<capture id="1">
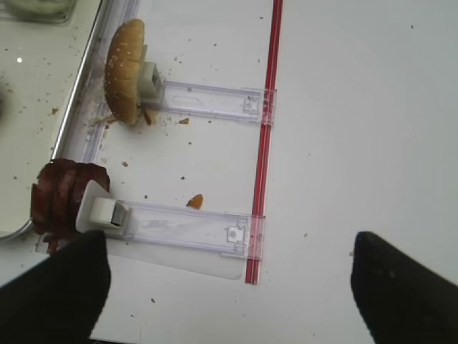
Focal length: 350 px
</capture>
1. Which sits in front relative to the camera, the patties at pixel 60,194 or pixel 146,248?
patties at pixel 60,194
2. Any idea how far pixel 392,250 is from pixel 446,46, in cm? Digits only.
37.9
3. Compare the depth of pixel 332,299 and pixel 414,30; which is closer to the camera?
pixel 332,299
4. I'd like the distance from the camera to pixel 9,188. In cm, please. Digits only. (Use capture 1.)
31.8
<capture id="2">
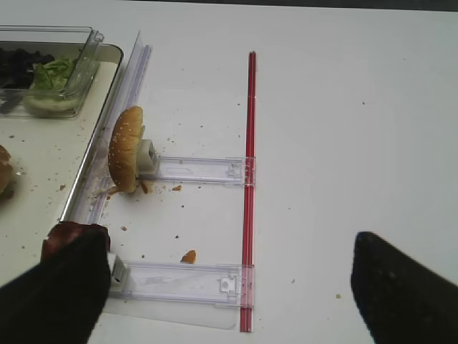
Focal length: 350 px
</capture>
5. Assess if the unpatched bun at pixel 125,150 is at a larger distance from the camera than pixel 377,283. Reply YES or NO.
YES
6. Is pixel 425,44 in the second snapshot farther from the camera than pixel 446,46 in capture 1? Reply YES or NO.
YES
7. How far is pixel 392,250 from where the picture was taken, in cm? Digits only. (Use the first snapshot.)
10.1
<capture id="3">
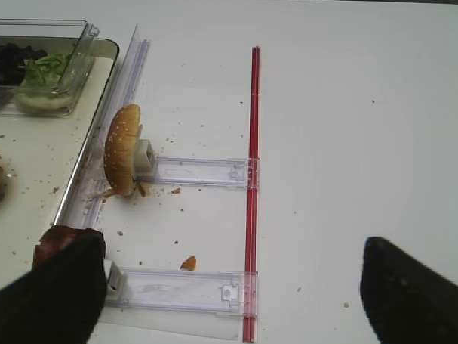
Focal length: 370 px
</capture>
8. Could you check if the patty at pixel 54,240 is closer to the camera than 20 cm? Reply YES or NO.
NO
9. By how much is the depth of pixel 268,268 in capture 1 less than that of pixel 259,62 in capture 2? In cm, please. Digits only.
23.4
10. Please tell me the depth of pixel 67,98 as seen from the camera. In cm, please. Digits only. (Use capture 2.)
43.6
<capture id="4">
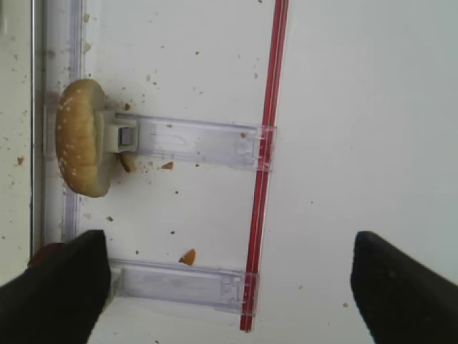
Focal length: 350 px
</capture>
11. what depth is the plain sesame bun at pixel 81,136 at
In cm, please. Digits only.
21.9
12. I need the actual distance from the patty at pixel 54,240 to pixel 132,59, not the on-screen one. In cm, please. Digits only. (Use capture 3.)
31.3
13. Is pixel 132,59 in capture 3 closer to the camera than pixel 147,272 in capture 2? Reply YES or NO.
NO
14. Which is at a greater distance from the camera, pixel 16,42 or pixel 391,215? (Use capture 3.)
pixel 16,42
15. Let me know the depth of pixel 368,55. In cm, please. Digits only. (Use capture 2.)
54.6
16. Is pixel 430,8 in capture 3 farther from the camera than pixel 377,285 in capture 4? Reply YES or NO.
YES
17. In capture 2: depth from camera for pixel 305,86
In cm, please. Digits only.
50.3
